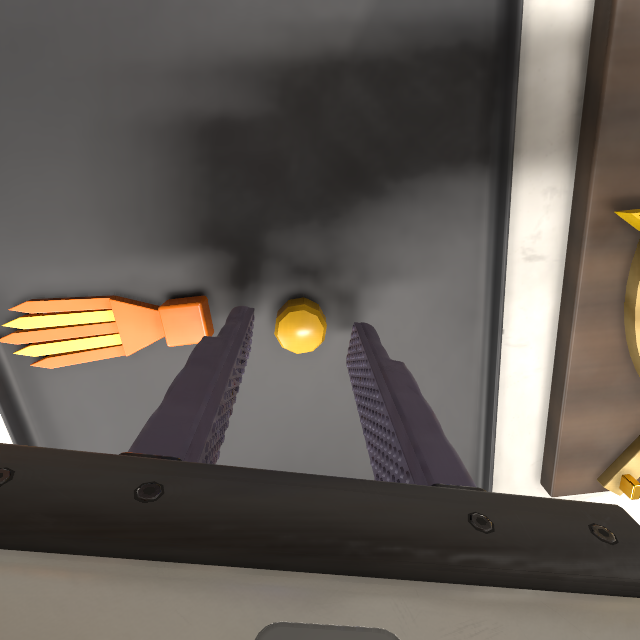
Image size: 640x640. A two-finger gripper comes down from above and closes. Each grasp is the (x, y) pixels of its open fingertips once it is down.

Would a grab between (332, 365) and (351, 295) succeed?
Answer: No

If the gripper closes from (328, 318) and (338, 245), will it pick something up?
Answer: No

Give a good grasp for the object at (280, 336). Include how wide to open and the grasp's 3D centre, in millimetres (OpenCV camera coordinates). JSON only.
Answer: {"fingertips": [[255, 323], [344, 323]], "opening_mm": 52, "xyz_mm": [-11, 2, 231]}

